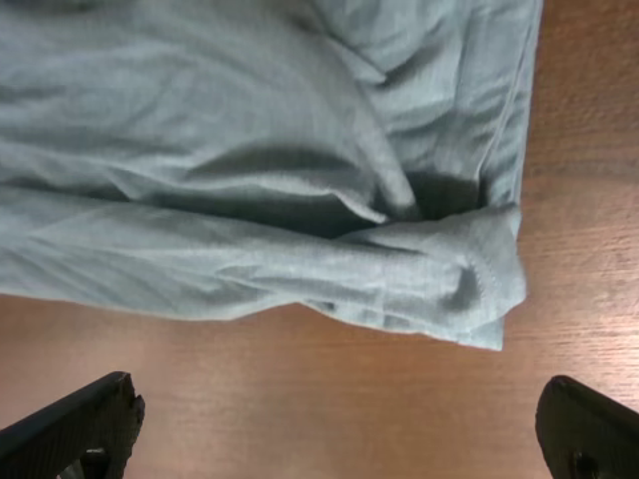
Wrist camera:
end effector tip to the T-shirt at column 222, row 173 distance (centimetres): 16.3
